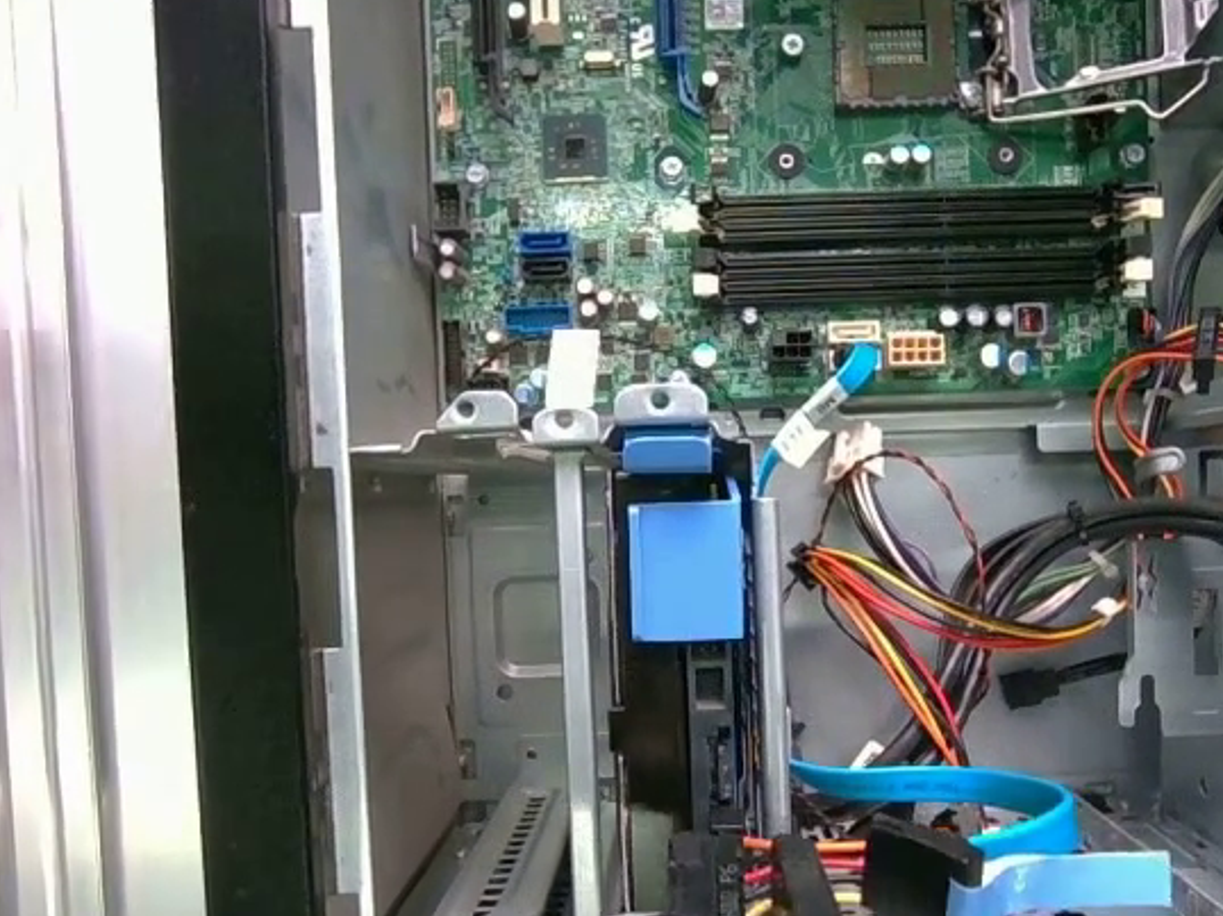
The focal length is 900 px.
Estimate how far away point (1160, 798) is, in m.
0.318
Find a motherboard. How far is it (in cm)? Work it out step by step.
Location: (749, 171)
Edge pixels: (435, 186), (1144, 186)
Size in pixels = 1144 - 435 = 709 px
Physical size ~ 23.5 cm
Depth = focal length * physical size / size in pixels = 900 * 23.5 / 709 = 29.8 cm
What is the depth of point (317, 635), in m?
0.159
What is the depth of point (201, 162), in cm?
15.0
